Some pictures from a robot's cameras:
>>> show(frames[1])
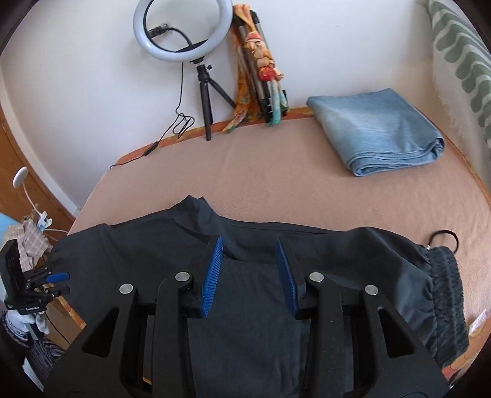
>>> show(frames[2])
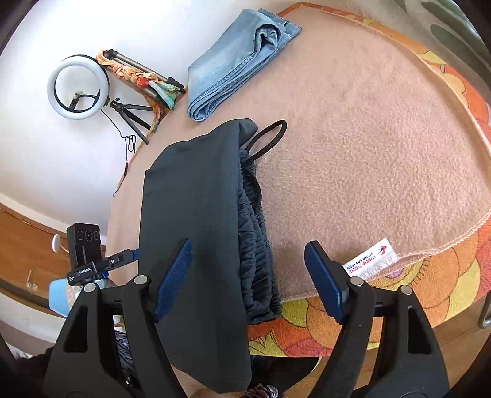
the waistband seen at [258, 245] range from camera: 13.2 centimetres
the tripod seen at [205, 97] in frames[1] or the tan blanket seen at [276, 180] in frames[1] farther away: The tripod
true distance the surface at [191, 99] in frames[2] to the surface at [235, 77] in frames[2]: 9.5 centimetres
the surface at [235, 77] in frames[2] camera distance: 25.2 centimetres
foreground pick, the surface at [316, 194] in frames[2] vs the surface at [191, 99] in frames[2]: The surface at [316, 194] in frames[2]
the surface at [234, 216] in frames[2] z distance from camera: 13.7 centimetres
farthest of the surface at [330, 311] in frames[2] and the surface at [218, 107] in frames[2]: The surface at [218, 107] in frames[2]
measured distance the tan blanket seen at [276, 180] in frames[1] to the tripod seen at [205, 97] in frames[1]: 31.0 centimetres
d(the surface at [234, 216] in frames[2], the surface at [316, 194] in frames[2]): 6.4 centimetres
